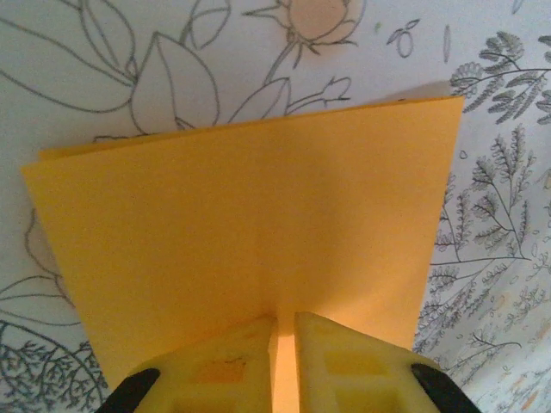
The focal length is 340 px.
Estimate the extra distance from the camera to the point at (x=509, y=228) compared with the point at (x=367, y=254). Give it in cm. 4.2 centimeters
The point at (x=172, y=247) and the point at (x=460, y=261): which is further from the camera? the point at (x=460, y=261)
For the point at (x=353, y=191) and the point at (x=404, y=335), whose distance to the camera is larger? the point at (x=404, y=335)
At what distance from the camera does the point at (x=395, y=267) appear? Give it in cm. 10.8 centimeters
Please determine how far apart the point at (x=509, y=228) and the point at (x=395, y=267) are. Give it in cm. 6.9 centimeters
